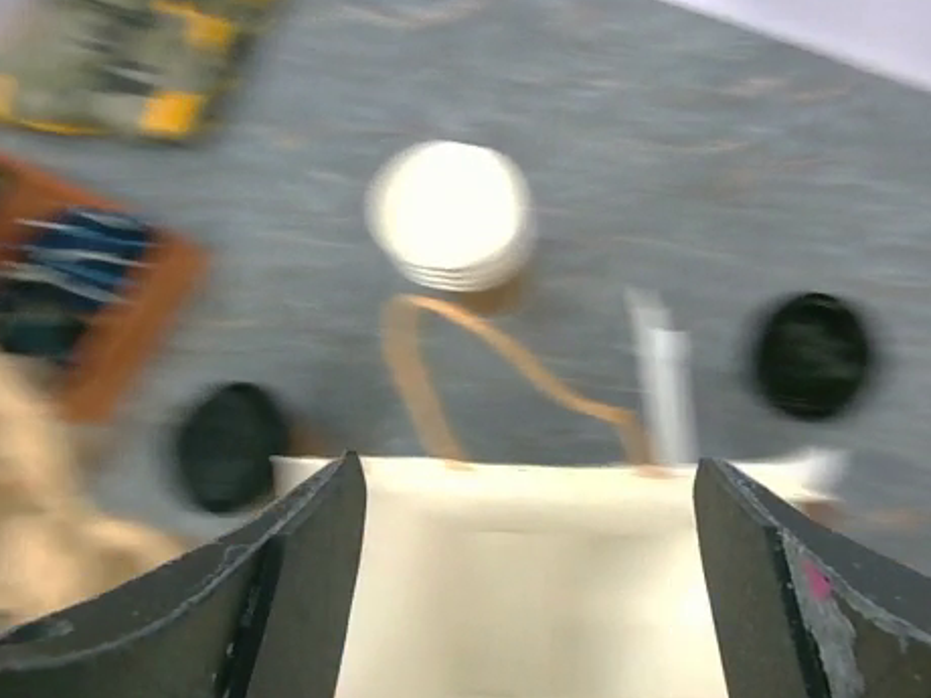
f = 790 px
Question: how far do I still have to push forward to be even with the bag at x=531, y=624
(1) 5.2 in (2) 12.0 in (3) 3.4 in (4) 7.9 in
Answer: 1

